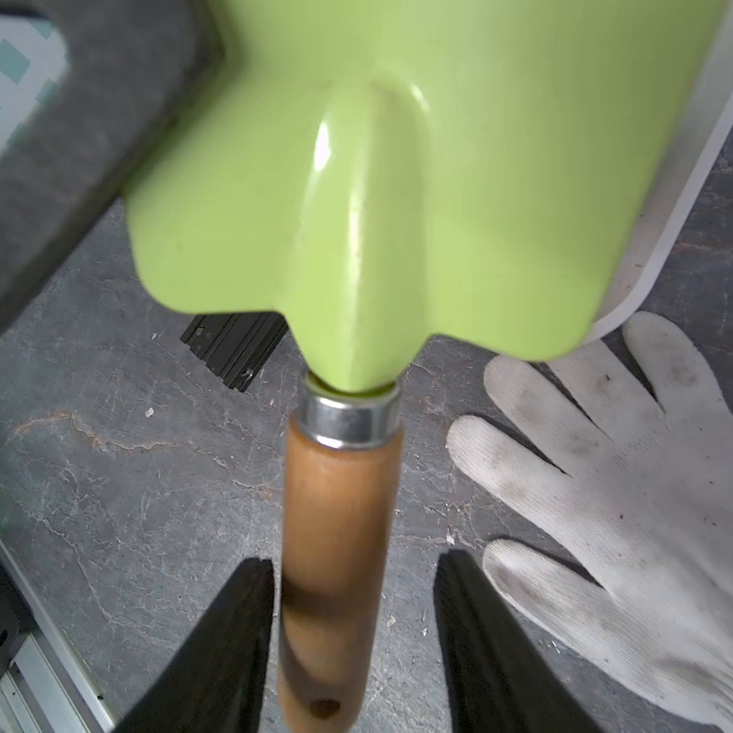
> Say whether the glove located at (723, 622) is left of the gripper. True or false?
False
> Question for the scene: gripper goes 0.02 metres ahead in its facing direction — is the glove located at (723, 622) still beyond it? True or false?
True
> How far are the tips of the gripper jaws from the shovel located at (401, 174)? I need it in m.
0.084 metres
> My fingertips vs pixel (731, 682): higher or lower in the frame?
Higher
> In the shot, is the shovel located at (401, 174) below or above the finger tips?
Above
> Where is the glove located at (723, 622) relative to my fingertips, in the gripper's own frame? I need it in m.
Right by 0.164 metres, down by 0.093 metres, forward by 0.053 metres
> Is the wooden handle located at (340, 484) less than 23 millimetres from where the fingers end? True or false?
False
